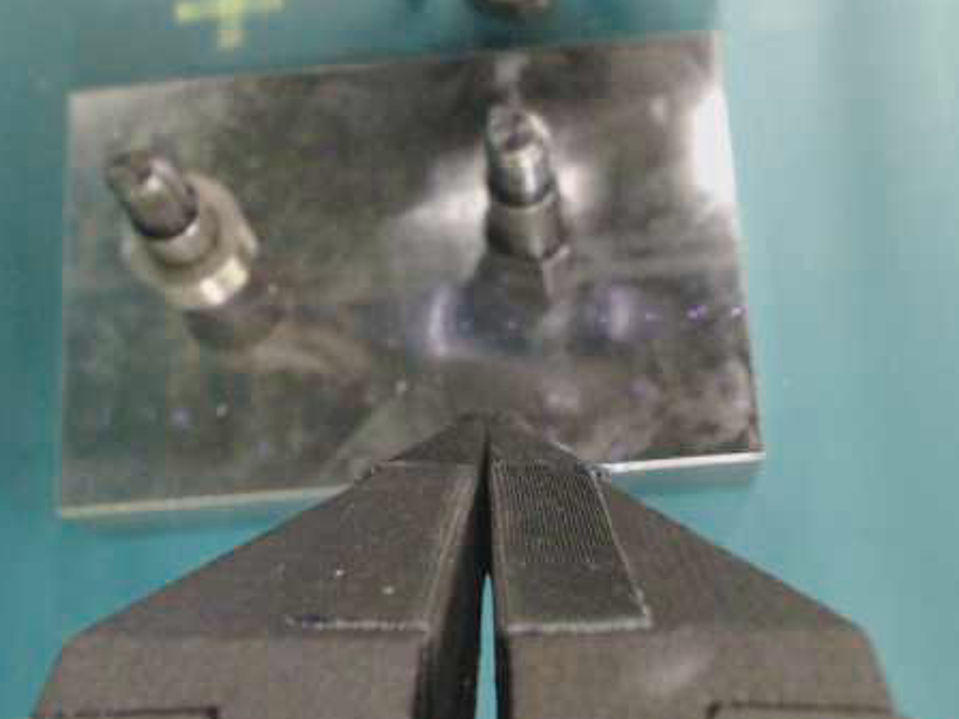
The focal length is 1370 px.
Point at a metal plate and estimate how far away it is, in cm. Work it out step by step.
Pixel: (355, 166)
Endpoints: (65, 305), (738, 247)
Size in pixels = sqrt((738 - 65)**2 + (305 - 247)**2) = 675 px
True size ~ 14.8 cm
Depth = focal length * true size / size in pixels = 1370 * 14.8 / 675 = 30.0 cm
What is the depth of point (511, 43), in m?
0.333
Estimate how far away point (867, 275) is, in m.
0.312
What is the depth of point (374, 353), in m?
0.292
